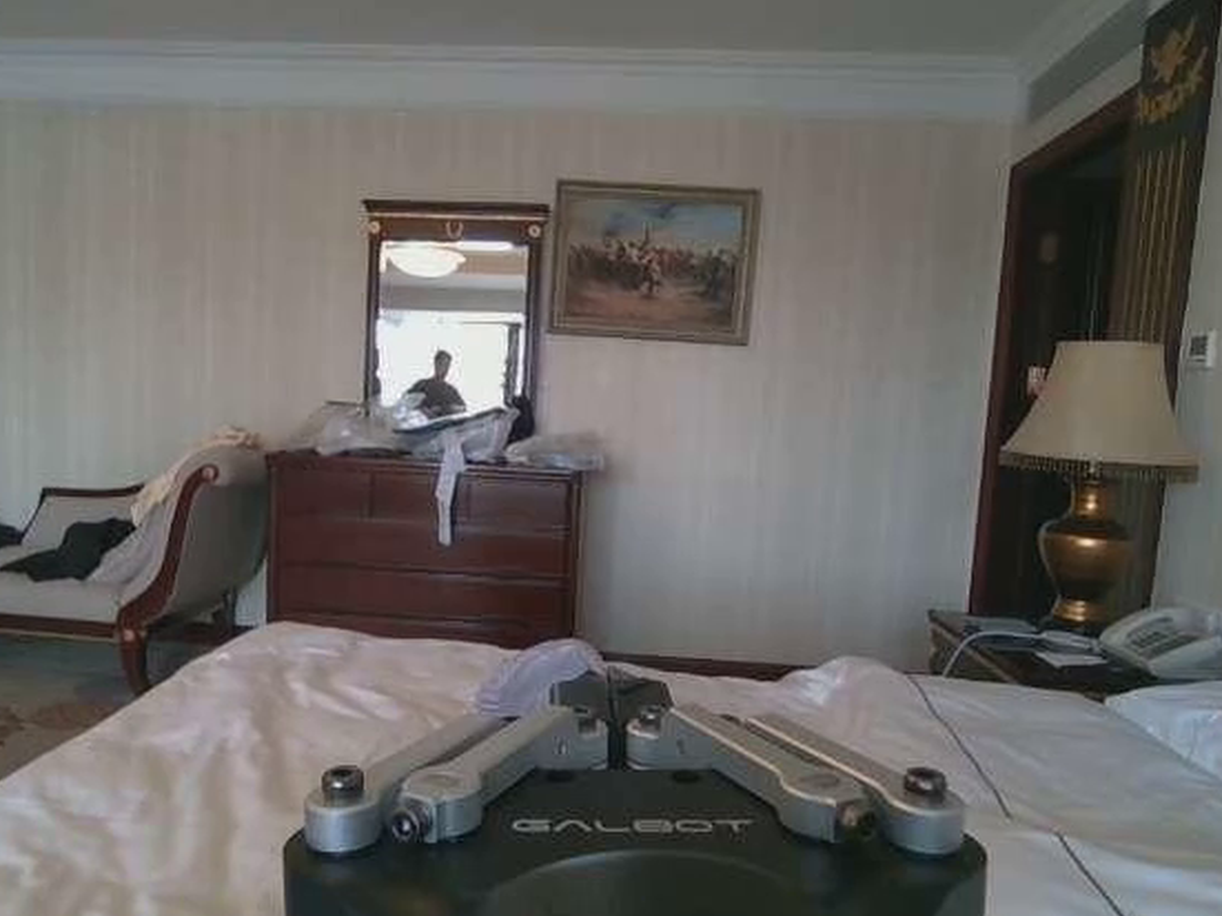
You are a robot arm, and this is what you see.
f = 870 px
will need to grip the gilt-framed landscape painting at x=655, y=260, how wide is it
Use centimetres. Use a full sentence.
The real-world width of the gilt-framed landscape painting at x=655, y=260 is close to 79.5 cm.
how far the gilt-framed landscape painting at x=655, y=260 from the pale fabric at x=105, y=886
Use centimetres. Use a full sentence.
The segment joining the gilt-framed landscape painting at x=655, y=260 and the pale fabric at x=105, y=886 has a length of 310.3 cm.
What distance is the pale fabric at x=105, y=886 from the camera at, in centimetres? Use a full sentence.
The camera is separated from the pale fabric at x=105, y=886 by 82.3 cm.
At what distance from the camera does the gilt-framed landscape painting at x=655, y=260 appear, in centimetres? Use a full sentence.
The gilt-framed landscape painting at x=655, y=260 lies at roughly 350.8 cm from the camera.
